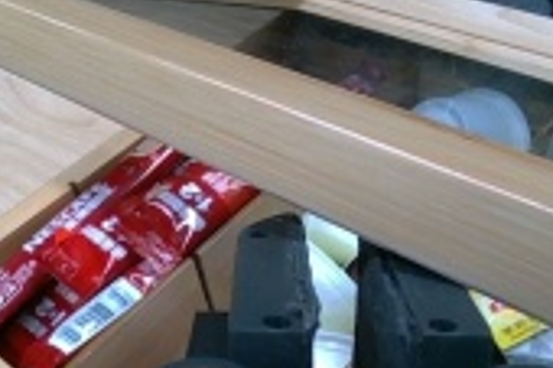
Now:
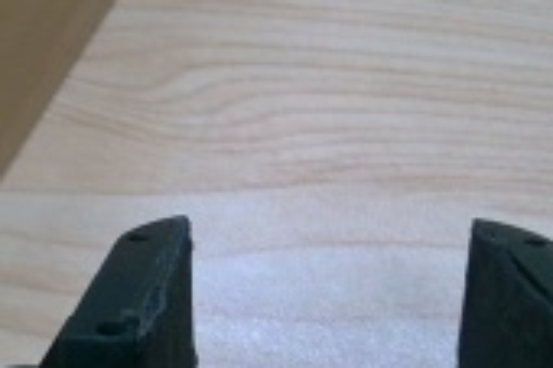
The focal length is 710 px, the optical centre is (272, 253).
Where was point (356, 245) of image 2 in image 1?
out of view
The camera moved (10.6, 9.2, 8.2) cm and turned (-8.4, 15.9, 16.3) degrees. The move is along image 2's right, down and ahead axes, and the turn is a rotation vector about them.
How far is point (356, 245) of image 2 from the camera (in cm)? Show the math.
In image 1: out of view, so can't triangulate
Estimated depth: about 14.2 cm
